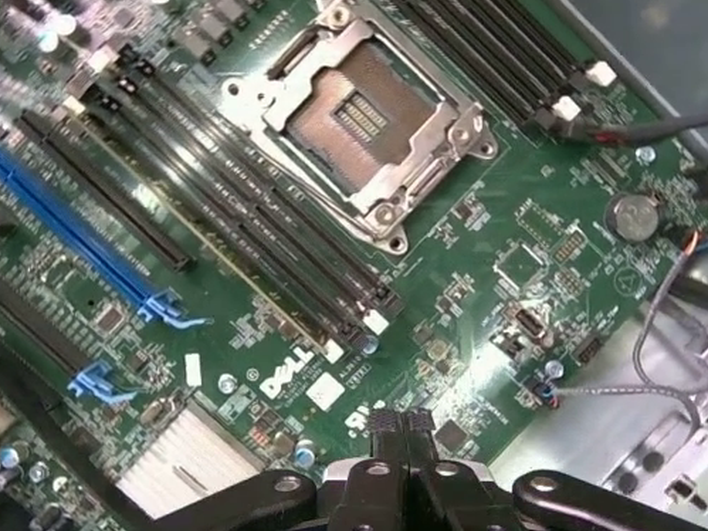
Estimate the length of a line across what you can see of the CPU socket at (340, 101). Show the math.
Real size ~ 8.5 cm
Endpoints: (284, 48), (433, 188)
Size in pixels = sqrt((433 - 284)**2 + (188 - 48)**2) = 204 px
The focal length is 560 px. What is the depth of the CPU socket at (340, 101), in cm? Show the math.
Depth = focal length * real size / size in pixels = 560 * 8.5 / 204 = 23.3 cm
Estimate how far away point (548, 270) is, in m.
0.24
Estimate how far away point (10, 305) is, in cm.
23.2
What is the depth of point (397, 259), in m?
0.24
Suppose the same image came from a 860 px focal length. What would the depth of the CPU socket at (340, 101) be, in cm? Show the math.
Depth = focal length * real size / size in pixels = 860 * 8.5 / 204 = 35.8 cm
